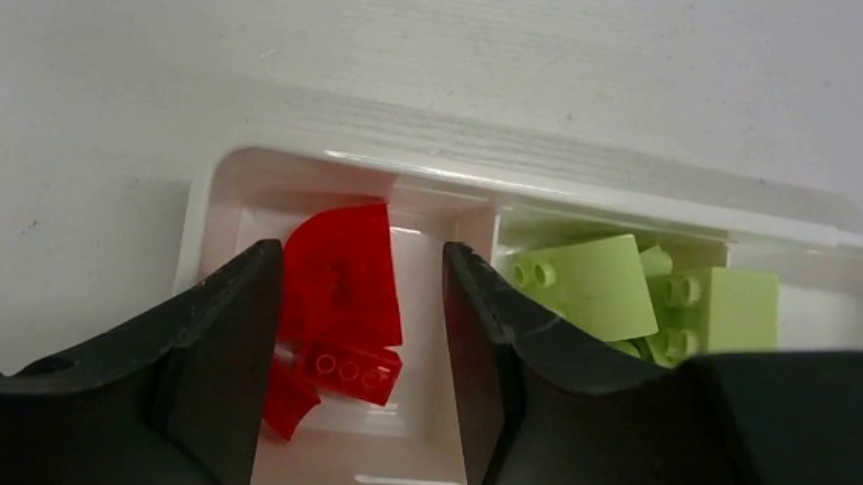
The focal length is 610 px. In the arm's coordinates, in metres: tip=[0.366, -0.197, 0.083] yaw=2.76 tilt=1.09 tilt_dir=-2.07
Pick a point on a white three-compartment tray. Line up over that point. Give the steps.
White three-compartment tray: at (365, 467)
Where the gripper would land: (343, 266)
Error right in the image ≈ 0.006 m
Error up in the image ≈ -0.060 m
Image right, in the arm's axes = (cos(yaw), sin(yaw)) = (cos(2.76), sin(2.76)) = (-0.928, 0.372)
Image up, in the arm's axes = (-sin(yaw), cos(yaw)) = (-0.372, -0.928)
Move = error right × image right + error up × image up = 0.006 × (-0.928, 0.372) + (-0.060) × (-0.372, -0.928) = (0.017, 0.058) m
Goal = tip + move = (0.366, -0.197) + (0.017, 0.058) = (0.383, -0.139) m
Distance to move = √(0.017² + 0.058²) = 0.060 m
Lined up before the move (within 0.02 m)? 0.060 ≥ 0.02, so no
